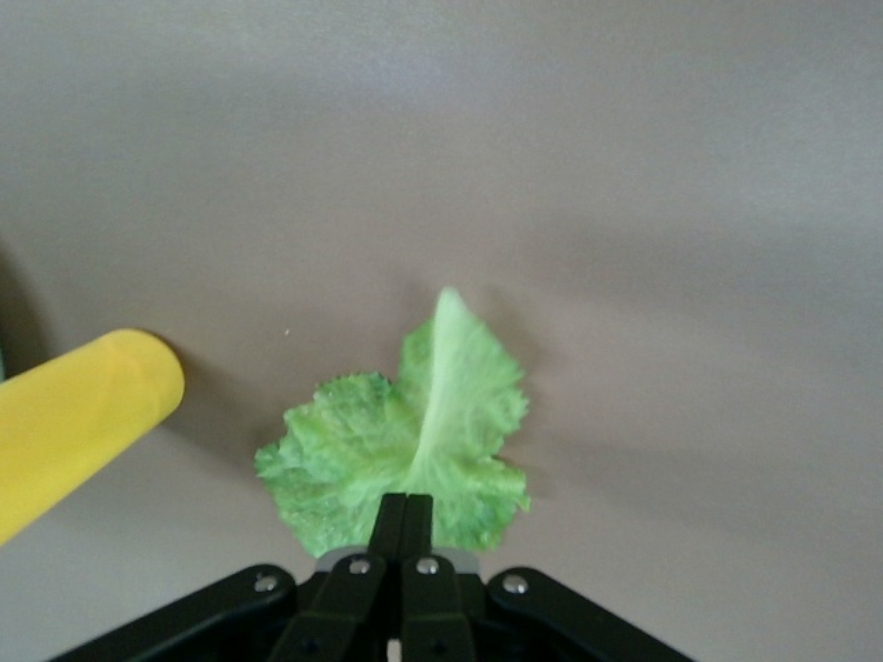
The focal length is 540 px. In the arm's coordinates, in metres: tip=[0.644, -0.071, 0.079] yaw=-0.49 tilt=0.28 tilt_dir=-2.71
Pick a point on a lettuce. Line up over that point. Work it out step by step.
Lettuce: at (424, 433)
Going straight down, the gripper lands at: (438, 439)
Gap right in the image ≈ -0.006 m
Gap up in the image ≈ 0.003 m
Image right, in the arm's axes = (cos(yaw), sin(yaw)) = (cos(-0.49), sin(-0.49)) = (0.882, -0.471)
Image up, in the arm's axes = (-sin(yaw), cos(yaw)) = (0.471, 0.882)
Move = gap right × image right + gap up × image up = -0.006 × (0.882, -0.471) + 0.003 × (0.471, 0.882) = (-0.004, 0.005) m
New position = tip + move = (0.644, -0.071) + (-0.004, 0.005) = (0.640, -0.066) m
Distance to move = √((-0.004)² + 0.005²) = 0.006 m
Lined up before the move (within 0.02 m)? 0.006 < 0.02, so yes
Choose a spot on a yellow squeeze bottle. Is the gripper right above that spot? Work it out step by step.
Yellow squeeze bottle: at (72, 413)
Going straight down, the gripper lands at: (438, 439)
Gap right in the image ≈ -0.132 m
Gap up in the image ≈ 0.019 m
Image right, in the arm's axes = (cos(yaw), sin(yaw)) = (cos(-0.49), sin(-0.49)) = (0.882, -0.471)
Image up, in the arm's axes = (-sin(yaw), cos(yaw)) = (0.471, 0.882)
Move = gap right × image right + gap up × image up = -0.132 × (0.882, -0.471) + 0.019 × (0.471, 0.882) = (-0.107, 0.079) m
New position = tip + move = (0.644, -0.071) + (-0.107, 0.079) = (0.537, 0.008) m
Distance to move = √((-0.107)² + 0.079²) = 0.133 m
Lined up (within 0.02 m)? 0.133 ≥ 0.02, so no
